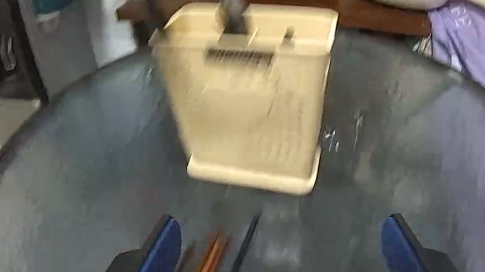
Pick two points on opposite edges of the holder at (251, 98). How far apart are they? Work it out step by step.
Real size ≈ 14.2 cm
Opposite edges: (160, 77), (325, 97)
Size in the image = √((325 − 160)² + (97 − 77)²) = 166 px
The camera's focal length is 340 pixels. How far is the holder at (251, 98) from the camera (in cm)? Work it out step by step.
Depth = focal length × real size ÷ size in the image = 340 × 14.2 ÷ 166 = 29.1 cm
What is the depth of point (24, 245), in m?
0.269
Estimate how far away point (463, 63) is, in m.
0.678
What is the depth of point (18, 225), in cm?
28.7
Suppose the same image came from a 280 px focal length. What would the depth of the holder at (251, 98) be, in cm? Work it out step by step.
Depth = focal length × real size ÷ size in the image = 280 × 14.2 ÷ 166 = 24.0 cm
